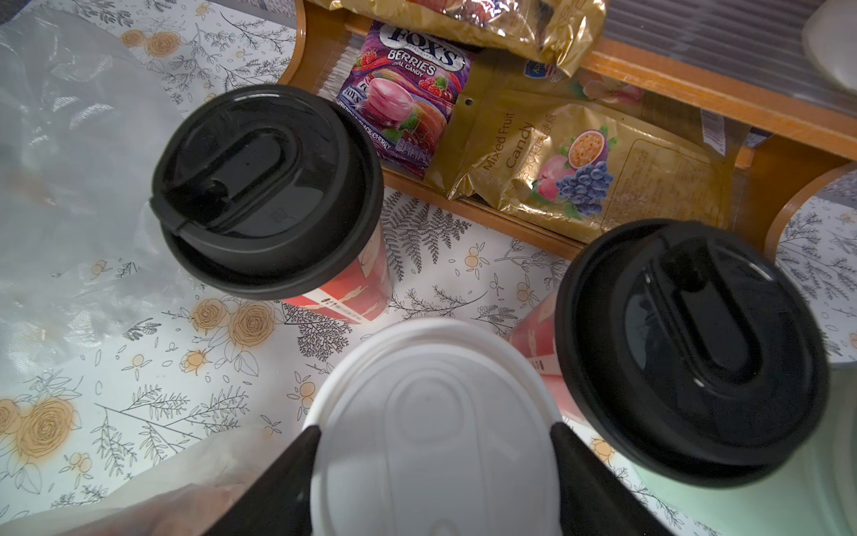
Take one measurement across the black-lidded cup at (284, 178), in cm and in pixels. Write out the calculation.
Physical size ≈ 8.0 cm
Edge pixels: (257, 299), (305, 92)
Apparent size = √((305 - 257)² + (299 - 92)²) = 212 px
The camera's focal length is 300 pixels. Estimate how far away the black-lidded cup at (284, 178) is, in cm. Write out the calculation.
Depth = focal length · physical size / apparent size = 300 · 8.0 / 212 = 11.3 cm
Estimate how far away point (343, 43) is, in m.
0.364
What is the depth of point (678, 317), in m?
0.098
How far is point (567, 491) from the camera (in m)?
0.084
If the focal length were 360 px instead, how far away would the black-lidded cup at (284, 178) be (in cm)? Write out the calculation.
Depth = focal length · physical size / apparent size = 360 · 8.0 / 212 = 13.6 cm
